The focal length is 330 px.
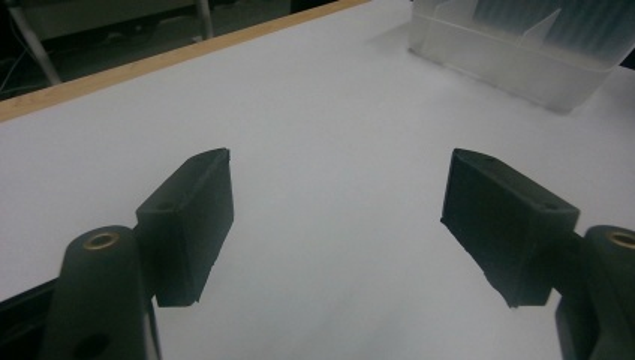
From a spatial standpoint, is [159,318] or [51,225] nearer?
[159,318]

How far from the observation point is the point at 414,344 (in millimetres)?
178

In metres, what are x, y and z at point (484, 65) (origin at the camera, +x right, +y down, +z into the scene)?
(0.194, -0.133, 0.375)

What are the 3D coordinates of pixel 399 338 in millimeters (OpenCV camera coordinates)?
(45, 87, 179)

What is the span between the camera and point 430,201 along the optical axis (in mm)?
253

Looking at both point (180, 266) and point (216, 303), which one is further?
point (216, 303)

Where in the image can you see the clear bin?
(523, 53)

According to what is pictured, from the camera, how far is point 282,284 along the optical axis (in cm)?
19.7

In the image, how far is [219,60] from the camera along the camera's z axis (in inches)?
15.32

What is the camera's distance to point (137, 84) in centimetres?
34.1

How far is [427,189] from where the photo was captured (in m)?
0.261

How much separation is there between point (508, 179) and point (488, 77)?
1.166ft

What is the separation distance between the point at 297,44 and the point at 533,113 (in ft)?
0.970

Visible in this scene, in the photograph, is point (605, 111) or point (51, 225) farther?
point (605, 111)

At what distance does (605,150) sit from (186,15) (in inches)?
85.63

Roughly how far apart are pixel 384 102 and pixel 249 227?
8.10 inches

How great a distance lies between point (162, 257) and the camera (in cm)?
7.4

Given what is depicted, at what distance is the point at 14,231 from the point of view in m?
0.210
